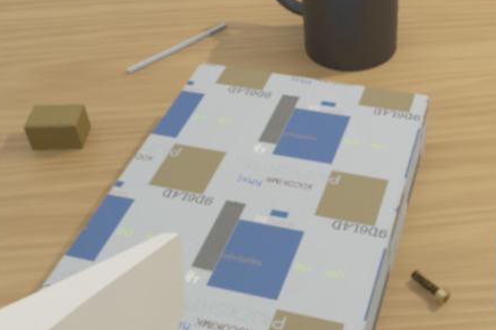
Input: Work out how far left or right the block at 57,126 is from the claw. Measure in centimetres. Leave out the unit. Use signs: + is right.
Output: -16.5
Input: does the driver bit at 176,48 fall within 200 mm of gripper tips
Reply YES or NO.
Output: NO
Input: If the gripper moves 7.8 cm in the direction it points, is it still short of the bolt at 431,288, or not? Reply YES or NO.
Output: YES
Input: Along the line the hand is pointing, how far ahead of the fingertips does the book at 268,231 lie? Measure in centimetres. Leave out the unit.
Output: 19.0
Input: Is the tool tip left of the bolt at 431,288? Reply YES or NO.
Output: YES
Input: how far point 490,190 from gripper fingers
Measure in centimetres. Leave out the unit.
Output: 27.5
